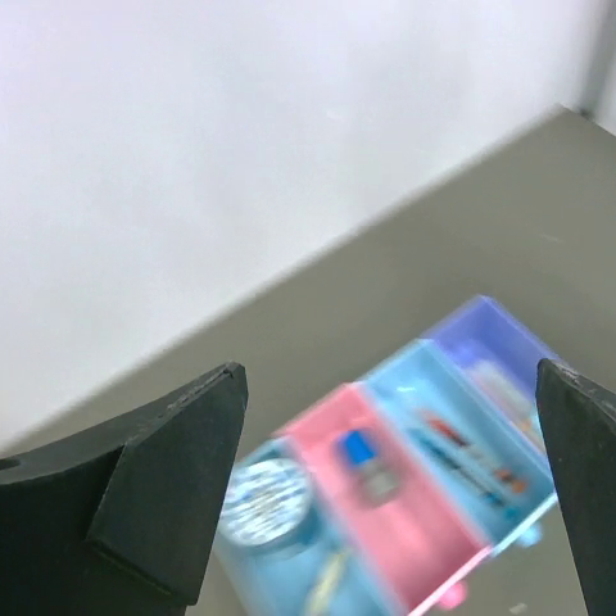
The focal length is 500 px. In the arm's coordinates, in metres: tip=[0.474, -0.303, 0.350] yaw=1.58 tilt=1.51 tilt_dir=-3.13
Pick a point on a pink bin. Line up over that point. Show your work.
Pink bin: at (420, 544)
Going straight down, the gripper lands at: (413, 568)
Error right in the picture ≈ 0.006 m
Error up in the picture ≈ 0.018 m
Picture right, in the arm's axes = (cos(yaw), sin(yaw)) = (cos(1.58), sin(1.58)) = (-0.009, 1.000)
Picture up, in the arm's axes = (-sin(yaw), cos(yaw)) = (-1.000, -0.009)
Move = error right × picture right + error up × picture up = 0.006 × (-0.009, 1.000) + 0.018 × (-1.000, -0.009) = (-0.018, 0.006) m
Target = tip + move = (0.474, -0.303) + (-0.018, 0.006) = (0.456, -0.297) m
Distance to move = √((-0.018)² + 0.006²) = 0.019 m
Already lined up (within 0.02 m)? 0.019 < 0.02, so yes
